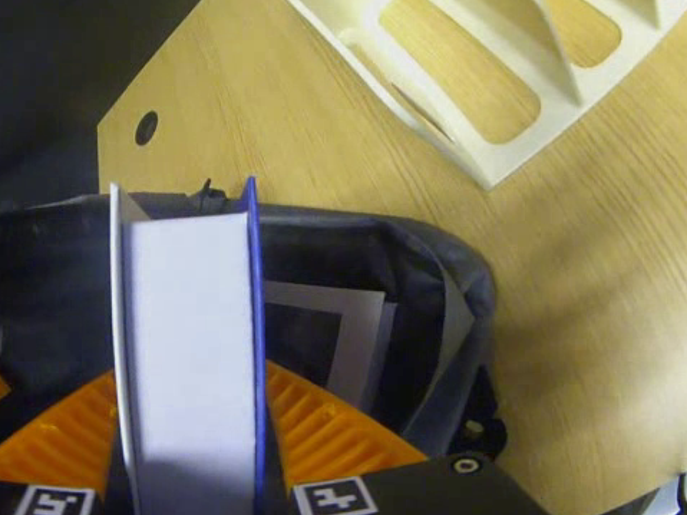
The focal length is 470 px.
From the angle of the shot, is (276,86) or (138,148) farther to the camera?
(138,148)

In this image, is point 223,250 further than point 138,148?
No

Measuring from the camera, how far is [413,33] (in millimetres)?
332

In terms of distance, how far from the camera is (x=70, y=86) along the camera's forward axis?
0.572 meters

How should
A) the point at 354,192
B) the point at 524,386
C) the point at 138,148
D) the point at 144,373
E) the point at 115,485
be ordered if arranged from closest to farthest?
the point at 115,485 → the point at 144,373 → the point at 524,386 → the point at 354,192 → the point at 138,148

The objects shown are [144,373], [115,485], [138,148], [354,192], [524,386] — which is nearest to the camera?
[115,485]

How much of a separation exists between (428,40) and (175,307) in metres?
0.316

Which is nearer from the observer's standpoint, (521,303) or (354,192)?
(521,303)

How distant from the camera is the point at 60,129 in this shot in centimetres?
64.9

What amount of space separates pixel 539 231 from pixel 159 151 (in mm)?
473

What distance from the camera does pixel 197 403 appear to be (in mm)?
110

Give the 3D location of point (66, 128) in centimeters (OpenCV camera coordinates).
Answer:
(-46.9, -24.8, 65.2)

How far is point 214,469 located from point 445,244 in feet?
0.712

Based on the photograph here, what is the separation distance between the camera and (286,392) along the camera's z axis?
134 mm

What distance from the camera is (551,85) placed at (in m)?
0.264

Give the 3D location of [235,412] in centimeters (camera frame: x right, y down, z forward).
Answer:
(-2.4, 4.6, 11.2)

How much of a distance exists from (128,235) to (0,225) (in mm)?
64

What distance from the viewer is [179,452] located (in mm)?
107

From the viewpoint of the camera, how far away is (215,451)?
10.9cm

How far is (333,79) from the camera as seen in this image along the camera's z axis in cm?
38.5

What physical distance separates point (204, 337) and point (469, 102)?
27.0 cm

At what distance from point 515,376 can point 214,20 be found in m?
0.574

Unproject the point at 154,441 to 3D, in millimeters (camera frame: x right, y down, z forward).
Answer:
(-44, 57, 106)
